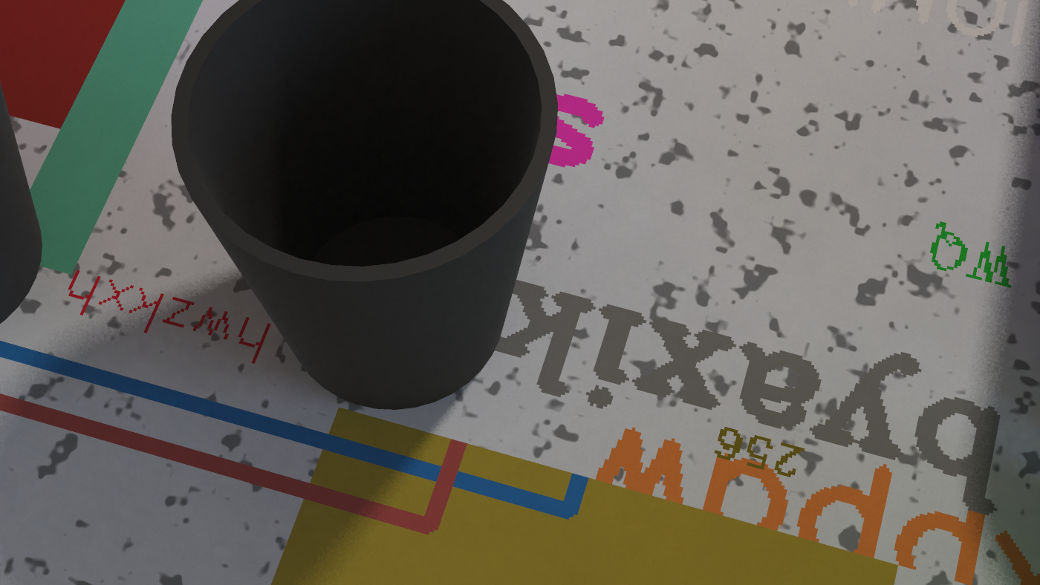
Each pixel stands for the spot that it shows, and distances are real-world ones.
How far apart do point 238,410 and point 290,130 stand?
64 millimetres

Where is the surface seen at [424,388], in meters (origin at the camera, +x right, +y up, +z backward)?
(-0.020, -0.020, -0.359)

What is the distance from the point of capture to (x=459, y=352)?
346mm

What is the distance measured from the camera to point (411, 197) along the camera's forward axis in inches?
15.00

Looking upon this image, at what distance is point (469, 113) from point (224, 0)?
10.2 centimetres

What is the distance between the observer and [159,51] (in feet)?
1.356

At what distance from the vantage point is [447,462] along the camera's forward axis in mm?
364

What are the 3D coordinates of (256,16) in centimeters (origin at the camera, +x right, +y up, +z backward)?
(-5.0, 5.3, -32.2)

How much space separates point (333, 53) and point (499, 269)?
2.34 inches

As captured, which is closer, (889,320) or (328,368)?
(328,368)

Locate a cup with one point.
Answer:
(371, 178)

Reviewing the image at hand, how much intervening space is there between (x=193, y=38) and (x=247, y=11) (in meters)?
0.100

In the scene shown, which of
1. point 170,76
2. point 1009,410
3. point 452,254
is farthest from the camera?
point 170,76

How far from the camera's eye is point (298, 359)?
0.371 metres

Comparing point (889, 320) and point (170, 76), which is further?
point (170, 76)

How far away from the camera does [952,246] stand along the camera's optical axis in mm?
388

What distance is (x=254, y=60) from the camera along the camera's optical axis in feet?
1.078

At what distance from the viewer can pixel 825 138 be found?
40.1cm
